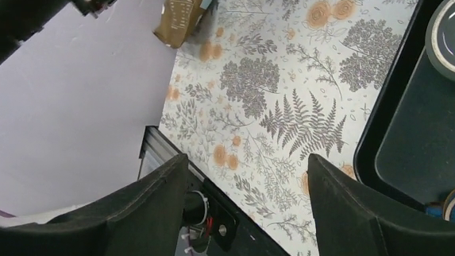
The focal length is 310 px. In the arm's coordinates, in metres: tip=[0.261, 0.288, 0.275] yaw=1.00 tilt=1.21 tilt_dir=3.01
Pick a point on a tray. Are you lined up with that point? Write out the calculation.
Tray: at (417, 158)
Where the gripper would land, going straight down: (437, 164)
Offset right in the image ≈ -0.019 m
Offset up in the image ≈ 0.007 m
Image right, in the arm's axes = (cos(yaw), sin(yaw)) = (cos(1.00), sin(1.00)) = (0.540, 0.841)
Image up, in the arm's axes = (-sin(yaw), cos(yaw)) = (-0.841, 0.540)
Move = offset right × image right + offset up × image up = -0.019 × (0.540, 0.841) + 0.007 × (-0.841, 0.540) = (-0.016, -0.012) m
Target = tip + move = (0.261, 0.288) + (-0.016, -0.012) = (0.245, 0.276) m
Length of the move = √((-0.016)² + (-0.012)²) = 0.02000 m
Lined up (within 0.02 m)? 0.02000 ≥ 0.02, so no
